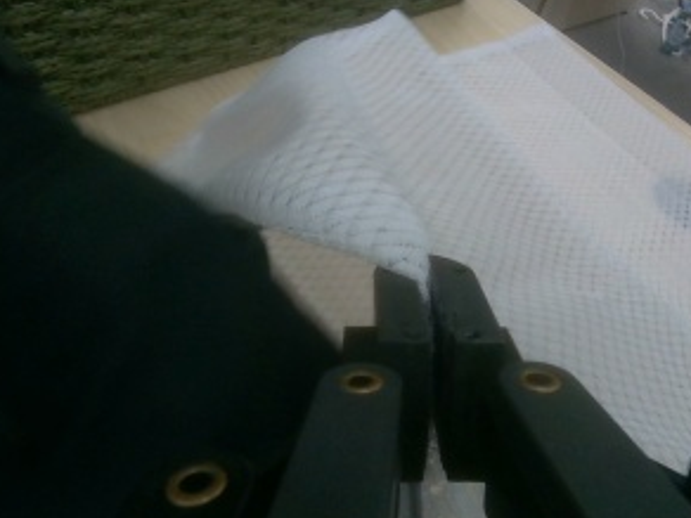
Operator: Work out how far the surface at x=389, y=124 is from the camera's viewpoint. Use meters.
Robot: 0.316
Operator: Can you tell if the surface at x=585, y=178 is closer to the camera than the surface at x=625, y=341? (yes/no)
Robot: no
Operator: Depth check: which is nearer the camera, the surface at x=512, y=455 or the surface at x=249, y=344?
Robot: surface at x=512, y=455
